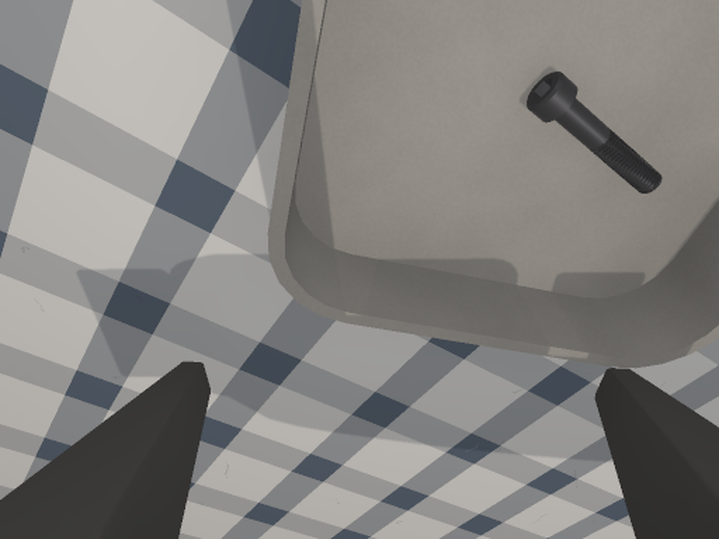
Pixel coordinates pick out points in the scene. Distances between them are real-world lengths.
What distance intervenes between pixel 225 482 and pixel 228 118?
0.16 meters

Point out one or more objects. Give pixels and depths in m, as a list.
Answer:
- bolt (590, 131): 0.104 m
- tray (502, 187): 0.121 m

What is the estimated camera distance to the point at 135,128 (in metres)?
0.11

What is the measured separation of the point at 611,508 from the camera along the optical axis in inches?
8.82

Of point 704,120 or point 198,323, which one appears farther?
point 198,323

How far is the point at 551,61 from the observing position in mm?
103

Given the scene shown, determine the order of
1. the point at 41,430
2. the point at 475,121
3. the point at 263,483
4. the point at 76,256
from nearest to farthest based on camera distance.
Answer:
the point at 475,121 → the point at 76,256 → the point at 41,430 → the point at 263,483

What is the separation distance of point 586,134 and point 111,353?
0.15 meters

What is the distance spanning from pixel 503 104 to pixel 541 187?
2.4 centimetres

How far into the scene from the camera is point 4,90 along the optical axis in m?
0.11

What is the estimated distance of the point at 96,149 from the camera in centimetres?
11.6

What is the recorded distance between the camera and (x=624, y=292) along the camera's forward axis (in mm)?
142

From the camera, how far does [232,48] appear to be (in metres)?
0.10

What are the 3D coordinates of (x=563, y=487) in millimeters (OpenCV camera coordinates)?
(90, 96, 212)

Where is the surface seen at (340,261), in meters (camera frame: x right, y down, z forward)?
(-0.005, -0.002, 0.127)

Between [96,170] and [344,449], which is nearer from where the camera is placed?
[96,170]

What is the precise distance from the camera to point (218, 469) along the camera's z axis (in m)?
0.20

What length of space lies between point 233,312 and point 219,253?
2.2cm
